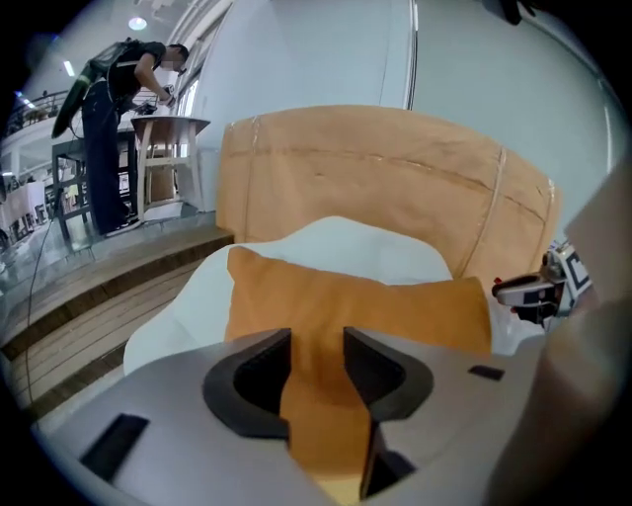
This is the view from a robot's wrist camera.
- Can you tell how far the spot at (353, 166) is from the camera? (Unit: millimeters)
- 577mm from the camera.
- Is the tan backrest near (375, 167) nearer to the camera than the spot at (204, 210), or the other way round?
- The tan backrest near (375, 167) is closest.
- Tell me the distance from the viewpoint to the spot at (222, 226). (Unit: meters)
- Approximately 1.079m.
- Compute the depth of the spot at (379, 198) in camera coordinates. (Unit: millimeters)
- About 572mm.
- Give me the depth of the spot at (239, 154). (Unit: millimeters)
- 820mm, roughly.
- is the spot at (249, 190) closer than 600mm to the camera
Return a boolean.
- False
